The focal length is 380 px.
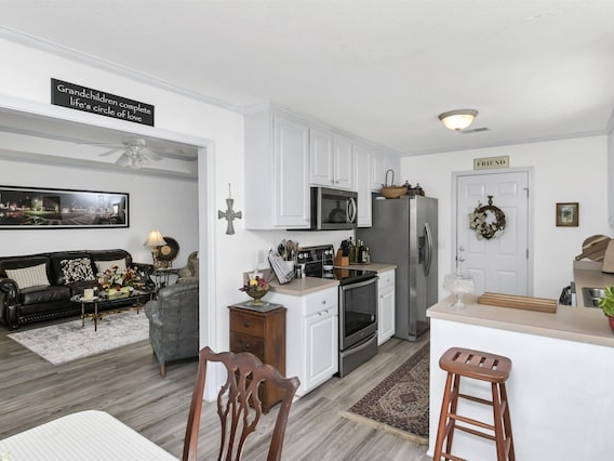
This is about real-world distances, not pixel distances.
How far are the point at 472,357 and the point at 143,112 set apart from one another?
250 centimetres

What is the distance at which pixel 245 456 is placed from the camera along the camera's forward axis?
2328mm

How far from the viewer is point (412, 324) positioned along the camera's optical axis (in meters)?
4.41

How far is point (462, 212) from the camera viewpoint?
16.2 ft

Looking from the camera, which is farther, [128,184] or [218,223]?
[128,184]

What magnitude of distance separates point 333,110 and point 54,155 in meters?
3.81

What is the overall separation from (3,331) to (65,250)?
163 centimetres

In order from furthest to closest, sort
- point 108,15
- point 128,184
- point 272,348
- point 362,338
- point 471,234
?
point 128,184, point 471,234, point 362,338, point 272,348, point 108,15

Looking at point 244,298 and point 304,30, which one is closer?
point 304,30

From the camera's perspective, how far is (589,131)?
4.06m

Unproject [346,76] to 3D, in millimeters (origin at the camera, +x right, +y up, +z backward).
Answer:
(265, 1036, -2533)

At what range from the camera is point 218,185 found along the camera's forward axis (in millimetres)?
3059

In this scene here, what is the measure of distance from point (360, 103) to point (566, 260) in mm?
3123

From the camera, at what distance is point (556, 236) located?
171 inches

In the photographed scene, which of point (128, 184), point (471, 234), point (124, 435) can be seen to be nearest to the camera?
point (124, 435)

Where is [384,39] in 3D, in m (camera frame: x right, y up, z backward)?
(0.41, 1.02, -2.01)

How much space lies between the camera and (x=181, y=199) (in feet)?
25.7

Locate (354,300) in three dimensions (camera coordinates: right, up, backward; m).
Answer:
(0.46, -0.68, -3.65)

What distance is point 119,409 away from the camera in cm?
294

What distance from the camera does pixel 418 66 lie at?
7.79 feet

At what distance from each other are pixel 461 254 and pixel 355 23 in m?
3.83

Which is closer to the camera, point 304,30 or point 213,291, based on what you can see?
point 304,30

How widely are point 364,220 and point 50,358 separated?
3.75 meters
